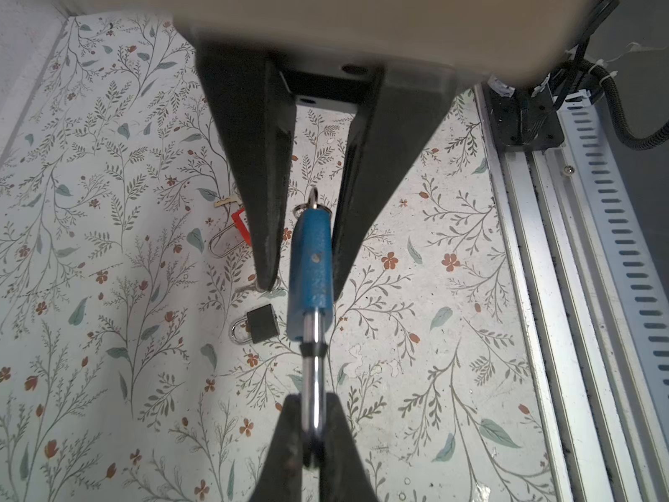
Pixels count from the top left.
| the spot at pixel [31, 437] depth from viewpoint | 27.2cm |
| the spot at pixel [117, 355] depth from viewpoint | 29.5cm |
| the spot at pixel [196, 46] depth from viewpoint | 7.0cm |
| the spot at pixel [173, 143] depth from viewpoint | 38.7cm |
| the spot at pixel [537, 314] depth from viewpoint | 29.6cm |
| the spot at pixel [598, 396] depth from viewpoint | 26.9cm |
